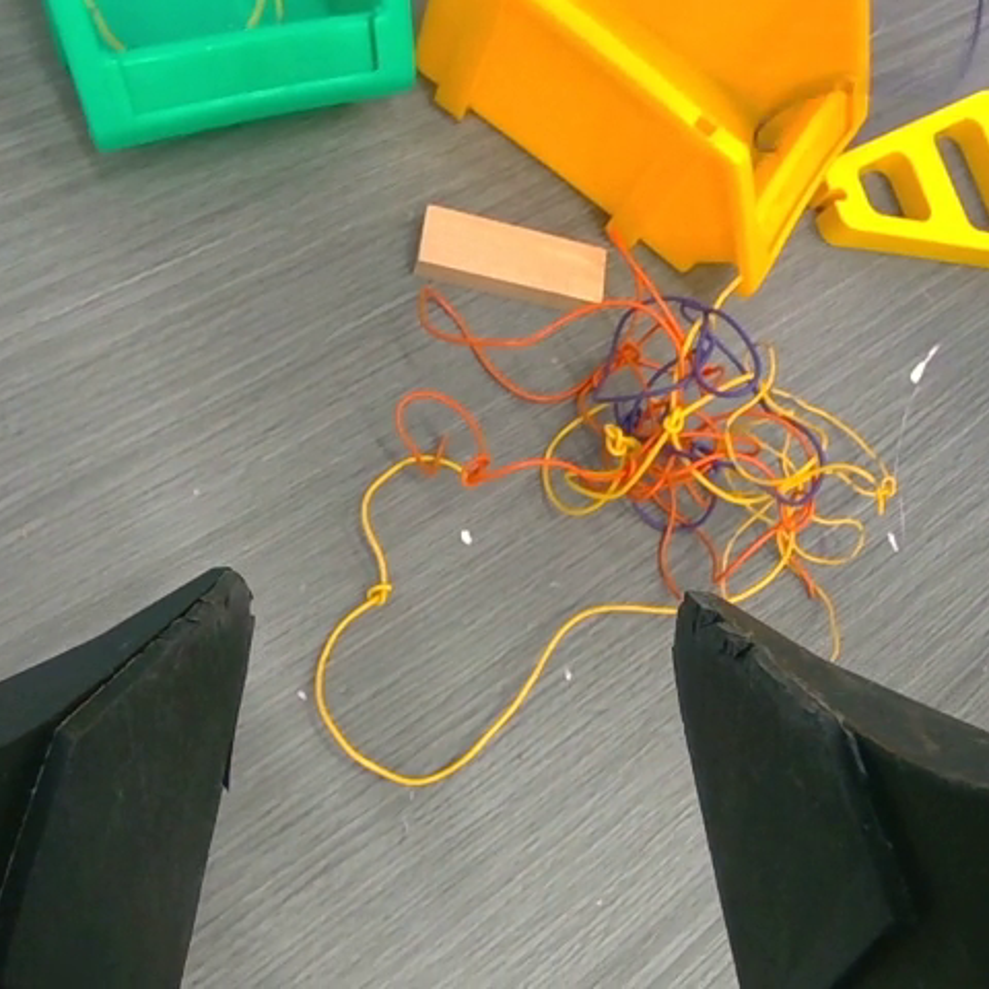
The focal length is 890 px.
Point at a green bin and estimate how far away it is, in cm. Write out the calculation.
Pixel: (190, 66)
Edge pixels: (73, 75), (413, 75)
Size in pixels = 413 - 73 = 340 px
Physical size: about 11.9 cm
Depth = focal length * physical size / size in pixels = 890 * 11.9 / 340 = 31.1 cm
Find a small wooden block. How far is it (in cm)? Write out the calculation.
Pixel: (487, 256)
Edge pixels: (421, 239), (604, 281)
Size in pixels = sqrt((604 - 421)^2 + (281 - 239)^2) = 188 px
Physical size: about 7.5 cm
Depth = focal length * physical size / size in pixels = 890 * 7.5 / 188 = 35.5 cm
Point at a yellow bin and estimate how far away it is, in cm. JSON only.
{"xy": [687, 104], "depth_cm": 30.7}
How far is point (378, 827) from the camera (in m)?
0.29
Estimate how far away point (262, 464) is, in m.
0.32
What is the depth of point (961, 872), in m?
0.06
